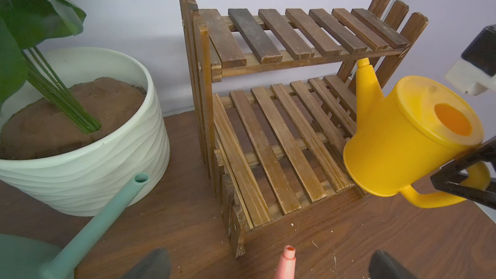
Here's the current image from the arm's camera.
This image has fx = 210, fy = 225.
From the fingertips, the distance to the yellow can seen at (406,134) comes to 19.7cm.
